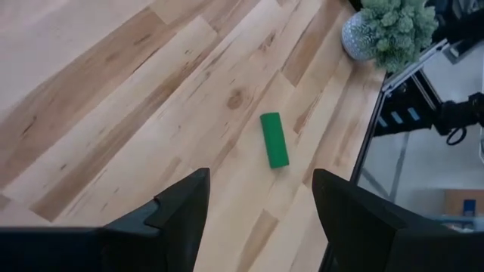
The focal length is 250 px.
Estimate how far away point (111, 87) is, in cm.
24.7
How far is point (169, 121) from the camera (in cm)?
27.4
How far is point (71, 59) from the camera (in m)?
0.231
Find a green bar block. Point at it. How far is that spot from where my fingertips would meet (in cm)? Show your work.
Where the fingertips would meet: at (266, 180), depth ~ 11.0 cm
Green bar block: at (271, 122), depth ~ 34.0 cm
Ahead = object depth - fingertip depth = 34.0 - 11.0 = 23.0 cm
Right of the fingertips ~ 2.8 cm
Down from the fingertips ~ -4.1 cm
Straight-line distance = sqrt(ahead**2 + right**2 + down**2) = sqrt(23.0**2 + 2.8**2 + (-4.1)**2) = 23.5 cm
